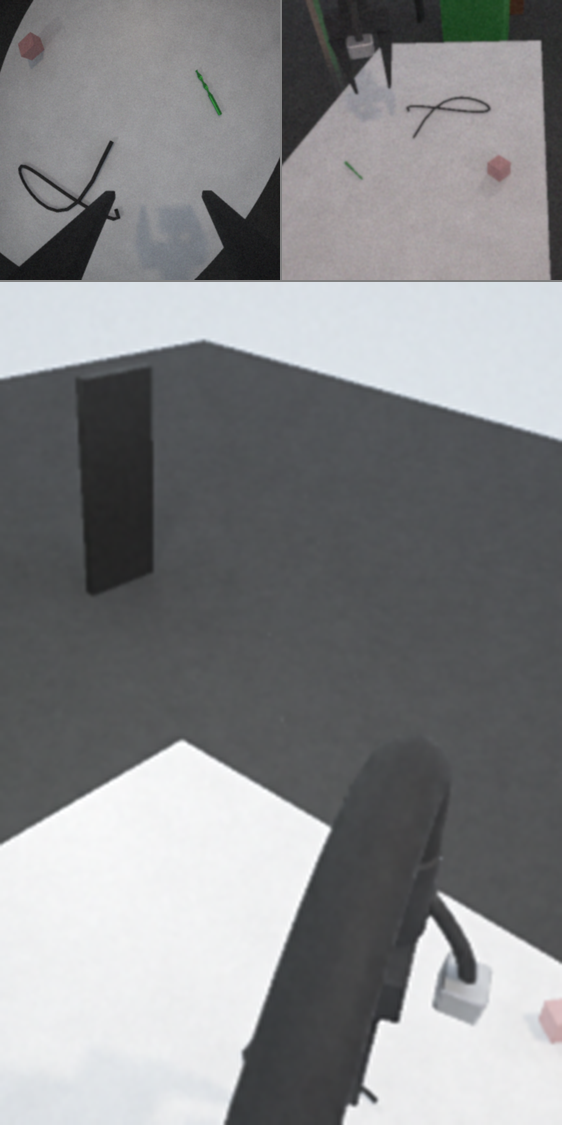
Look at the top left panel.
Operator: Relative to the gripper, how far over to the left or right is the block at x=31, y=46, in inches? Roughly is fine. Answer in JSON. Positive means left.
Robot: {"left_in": 7}
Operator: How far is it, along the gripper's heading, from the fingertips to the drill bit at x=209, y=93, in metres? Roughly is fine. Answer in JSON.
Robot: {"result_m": 0.12}
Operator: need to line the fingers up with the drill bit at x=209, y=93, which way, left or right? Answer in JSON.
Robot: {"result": "right"}
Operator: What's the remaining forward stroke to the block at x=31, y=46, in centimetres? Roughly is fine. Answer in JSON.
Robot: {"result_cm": 9}
